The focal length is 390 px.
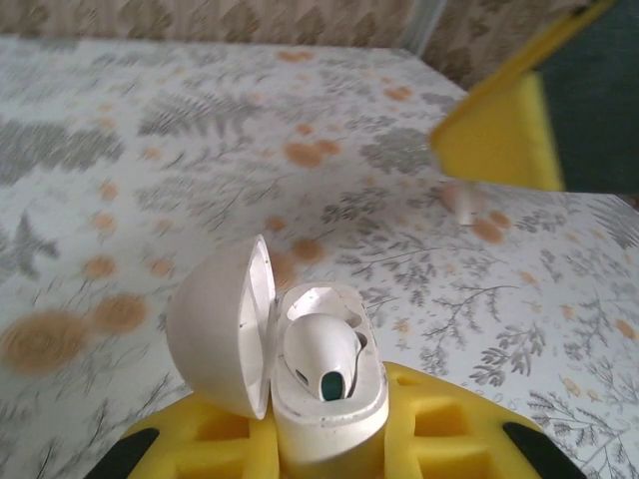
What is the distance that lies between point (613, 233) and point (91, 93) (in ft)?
2.166

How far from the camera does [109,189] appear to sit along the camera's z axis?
30.9cm

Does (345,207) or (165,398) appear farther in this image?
(345,207)

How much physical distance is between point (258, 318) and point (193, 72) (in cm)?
49.2

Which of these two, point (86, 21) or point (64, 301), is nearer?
point (64, 301)

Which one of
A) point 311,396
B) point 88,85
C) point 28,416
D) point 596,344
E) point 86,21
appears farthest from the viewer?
point 86,21

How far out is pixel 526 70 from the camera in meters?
0.106

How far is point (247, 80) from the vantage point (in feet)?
1.675

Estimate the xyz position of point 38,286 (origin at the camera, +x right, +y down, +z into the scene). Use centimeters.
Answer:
(-17.5, 2.9, 23.7)

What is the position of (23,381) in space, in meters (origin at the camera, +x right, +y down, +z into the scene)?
(-0.156, 0.074, 0.200)

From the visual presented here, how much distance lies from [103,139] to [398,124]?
37.9 cm

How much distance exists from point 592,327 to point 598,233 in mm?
201

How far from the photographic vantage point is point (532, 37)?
2.260 ft

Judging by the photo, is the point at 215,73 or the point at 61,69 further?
the point at 215,73

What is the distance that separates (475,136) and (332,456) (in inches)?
3.96

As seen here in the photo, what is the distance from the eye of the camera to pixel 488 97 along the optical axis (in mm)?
114

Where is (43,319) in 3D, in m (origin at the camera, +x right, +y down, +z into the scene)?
(-0.163, 0.047, 0.224)

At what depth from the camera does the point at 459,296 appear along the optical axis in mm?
345

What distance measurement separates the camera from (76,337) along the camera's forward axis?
22.3cm

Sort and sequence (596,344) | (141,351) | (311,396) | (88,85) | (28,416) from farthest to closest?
1. (88,85)
2. (596,344)
3. (141,351)
4. (28,416)
5. (311,396)

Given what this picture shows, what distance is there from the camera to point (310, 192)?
0.385 m

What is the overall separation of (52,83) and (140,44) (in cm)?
14.9

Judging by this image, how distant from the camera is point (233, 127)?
1.392ft
